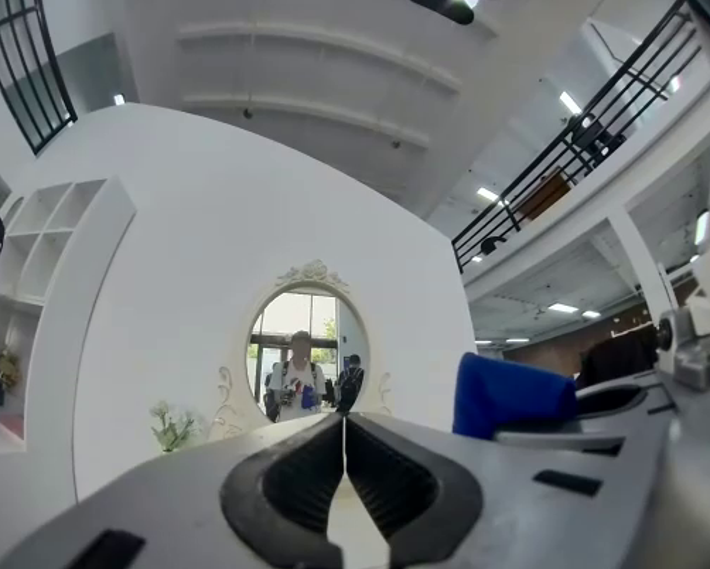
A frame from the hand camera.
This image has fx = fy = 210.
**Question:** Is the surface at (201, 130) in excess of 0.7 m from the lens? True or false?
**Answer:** True

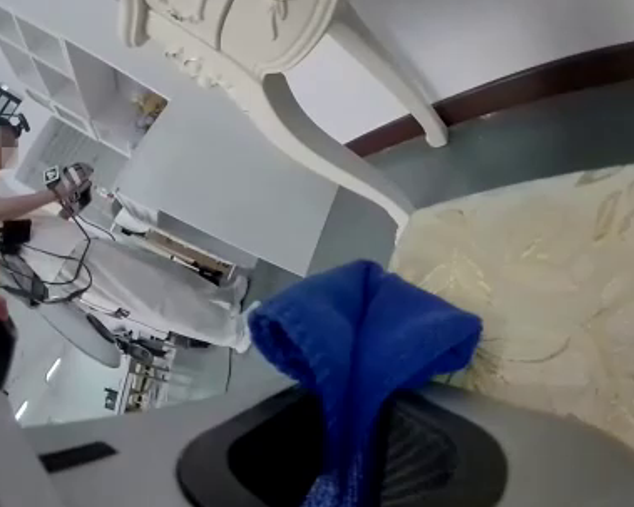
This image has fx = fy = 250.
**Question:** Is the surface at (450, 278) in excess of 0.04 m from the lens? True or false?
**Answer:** True

